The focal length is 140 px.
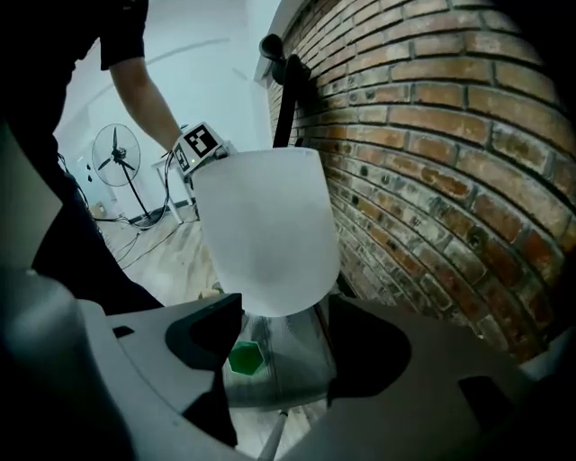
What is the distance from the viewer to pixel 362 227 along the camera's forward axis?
0.48 metres

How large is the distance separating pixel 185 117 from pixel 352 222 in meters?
2.10

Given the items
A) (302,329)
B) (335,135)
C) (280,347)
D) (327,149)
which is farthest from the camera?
(327,149)

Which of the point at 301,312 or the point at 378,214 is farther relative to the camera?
the point at 378,214

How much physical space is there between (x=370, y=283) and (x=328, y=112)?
28.73 inches

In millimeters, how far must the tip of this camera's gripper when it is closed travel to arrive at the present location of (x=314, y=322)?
287

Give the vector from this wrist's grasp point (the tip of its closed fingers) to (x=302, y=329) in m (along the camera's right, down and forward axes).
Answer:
(0.048, 0.199, 0.192)

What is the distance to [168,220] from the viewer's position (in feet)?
5.17

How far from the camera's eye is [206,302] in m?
0.06

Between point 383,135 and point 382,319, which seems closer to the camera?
point 382,319

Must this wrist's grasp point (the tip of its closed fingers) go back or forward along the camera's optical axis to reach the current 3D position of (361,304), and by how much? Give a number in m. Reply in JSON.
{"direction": "back", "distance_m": 0.043}

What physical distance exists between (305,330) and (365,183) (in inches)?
18.78

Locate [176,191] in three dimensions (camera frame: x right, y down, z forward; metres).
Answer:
(-1.626, -0.561, 1.675)

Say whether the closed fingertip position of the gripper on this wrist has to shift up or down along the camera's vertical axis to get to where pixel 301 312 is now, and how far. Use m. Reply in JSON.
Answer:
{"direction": "down", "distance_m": 0.173}

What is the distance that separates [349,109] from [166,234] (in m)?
1.92

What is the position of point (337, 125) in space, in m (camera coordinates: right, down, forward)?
(0.200, -0.403, 0.440)

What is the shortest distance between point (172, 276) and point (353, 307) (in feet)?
4.08

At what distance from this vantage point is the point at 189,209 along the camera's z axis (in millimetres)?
1729

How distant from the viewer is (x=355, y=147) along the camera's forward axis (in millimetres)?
398

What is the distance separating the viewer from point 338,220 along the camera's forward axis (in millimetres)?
627

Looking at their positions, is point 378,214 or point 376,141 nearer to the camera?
point 376,141

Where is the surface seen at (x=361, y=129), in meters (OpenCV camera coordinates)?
(0.239, -0.320, 0.348)

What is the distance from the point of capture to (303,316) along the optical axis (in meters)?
0.33

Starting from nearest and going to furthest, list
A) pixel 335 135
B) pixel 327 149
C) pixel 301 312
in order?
pixel 301 312 < pixel 335 135 < pixel 327 149

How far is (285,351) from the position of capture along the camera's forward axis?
25.8 cm

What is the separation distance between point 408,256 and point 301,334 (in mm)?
354

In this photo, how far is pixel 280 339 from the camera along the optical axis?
0.28 m
